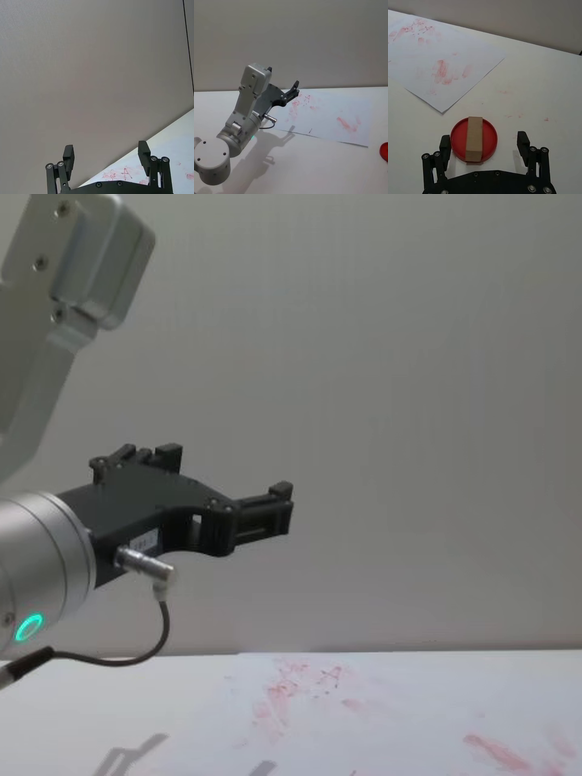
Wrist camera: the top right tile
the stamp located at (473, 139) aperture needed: 1.8 centimetres.
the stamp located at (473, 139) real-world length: 5.4 centimetres.
